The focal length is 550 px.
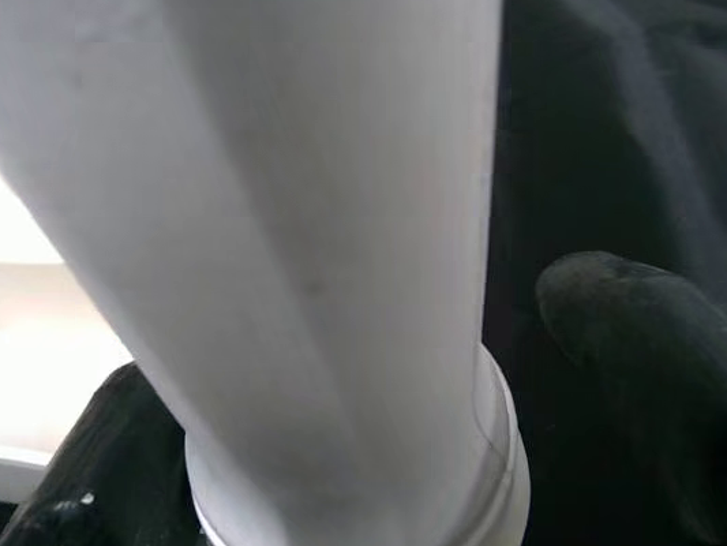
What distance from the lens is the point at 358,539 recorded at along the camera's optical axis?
0.06m

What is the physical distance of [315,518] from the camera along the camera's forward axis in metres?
0.06

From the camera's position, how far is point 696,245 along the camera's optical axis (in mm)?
174

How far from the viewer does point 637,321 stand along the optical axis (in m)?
0.07

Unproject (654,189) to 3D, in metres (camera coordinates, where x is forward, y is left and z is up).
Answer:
(0.196, -0.100, 0.029)

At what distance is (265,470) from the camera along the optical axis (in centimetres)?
6.1

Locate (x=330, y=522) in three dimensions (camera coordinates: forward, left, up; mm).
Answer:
(63, 4, -28)

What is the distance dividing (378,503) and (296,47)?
4.8cm

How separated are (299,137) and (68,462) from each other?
5.1 centimetres

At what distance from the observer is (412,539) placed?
0.06m

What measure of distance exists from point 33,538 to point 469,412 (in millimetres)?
51

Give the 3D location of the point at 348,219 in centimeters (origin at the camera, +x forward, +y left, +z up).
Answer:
(6.0, 0.2, 0.6)

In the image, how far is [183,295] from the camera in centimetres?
4.9

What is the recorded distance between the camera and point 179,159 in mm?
41

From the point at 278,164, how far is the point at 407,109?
1.4 centimetres

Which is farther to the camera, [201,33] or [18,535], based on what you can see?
[18,535]

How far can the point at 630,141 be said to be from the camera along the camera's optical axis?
0.22m

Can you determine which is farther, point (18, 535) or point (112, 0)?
point (18, 535)
